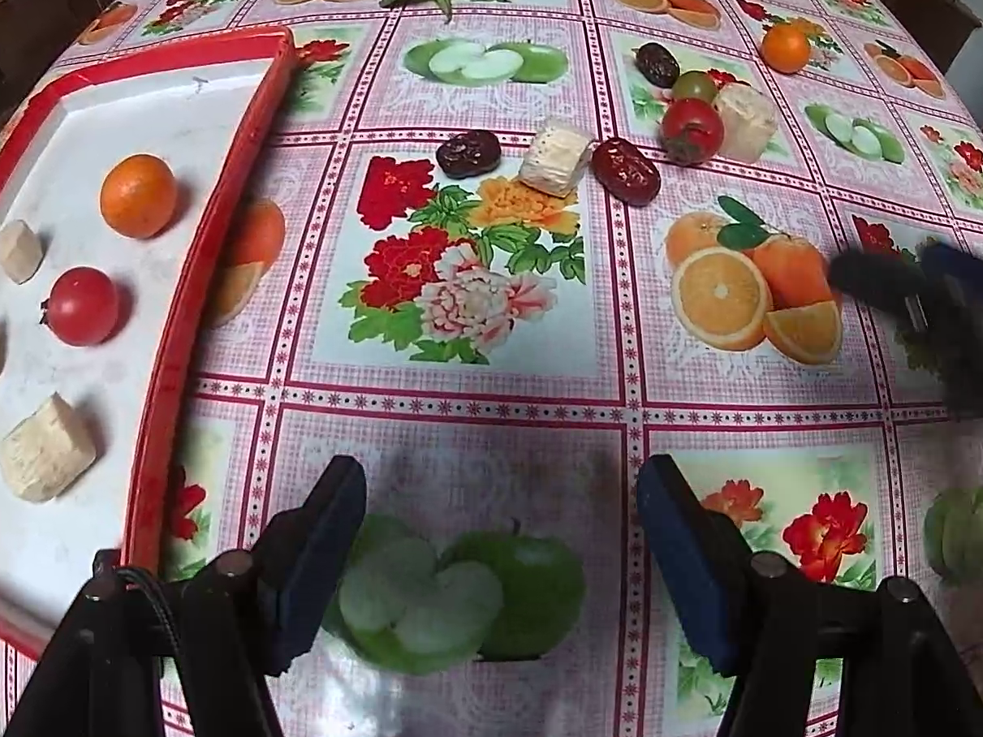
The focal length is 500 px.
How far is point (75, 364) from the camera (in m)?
0.152
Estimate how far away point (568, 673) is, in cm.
12.4
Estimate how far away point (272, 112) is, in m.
0.198
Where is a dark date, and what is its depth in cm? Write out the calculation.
Location: (472, 153)
Edges: (438, 163), (500, 145)
Apparent span = √((500 − 438)² + (163 − 145)²) = 65 px
True span ≈ 2.6 cm
Distance = focal length × true span / apparent span = 500 × 2.6 / 65 = 20.0 cm
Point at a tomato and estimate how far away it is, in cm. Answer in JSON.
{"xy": [692, 131], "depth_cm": 18.9}
